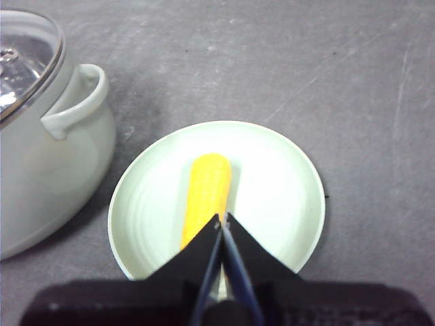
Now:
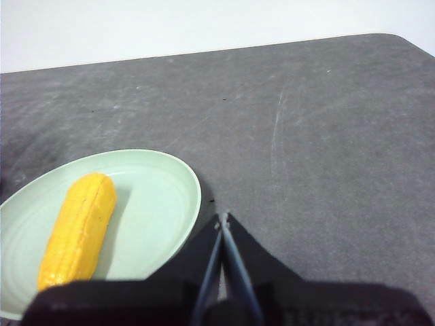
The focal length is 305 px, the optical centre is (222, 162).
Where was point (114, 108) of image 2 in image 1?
[209, 49]
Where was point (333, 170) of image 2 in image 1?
out of view
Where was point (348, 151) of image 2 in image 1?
out of view
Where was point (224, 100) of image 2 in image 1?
[335, 55]
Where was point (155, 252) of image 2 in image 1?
[274, 247]
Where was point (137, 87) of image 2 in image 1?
[231, 21]
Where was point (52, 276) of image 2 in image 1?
hidden
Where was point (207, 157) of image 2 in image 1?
[318, 137]
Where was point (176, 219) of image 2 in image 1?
[291, 214]
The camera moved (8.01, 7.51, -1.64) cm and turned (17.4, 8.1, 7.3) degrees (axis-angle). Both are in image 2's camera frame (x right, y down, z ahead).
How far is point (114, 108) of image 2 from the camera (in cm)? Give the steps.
In image 1: (209, 49)
Lens distortion: small
Corrected for the turn = (209, 49) rotated by (-17.4, -8.1, -7.3) degrees = (159, 150)
Disparity in x = 159 − 114 = 45 px
Pixels from centre = 159 − 222 = -63 px
Depth = (focal length × move right − pixels from centre × move ahead) ÷ disparity = (305 × 8.01 − (-63) × (-1.64)) ÷ 45 = (2443.05 − 103.32) ÷ 45 = 2339.73 ÷ 45 = 52.0 cm
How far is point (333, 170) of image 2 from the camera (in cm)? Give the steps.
In image 1: out of view, so can't triangulate
Estimated depth ≈ 32.6 cm
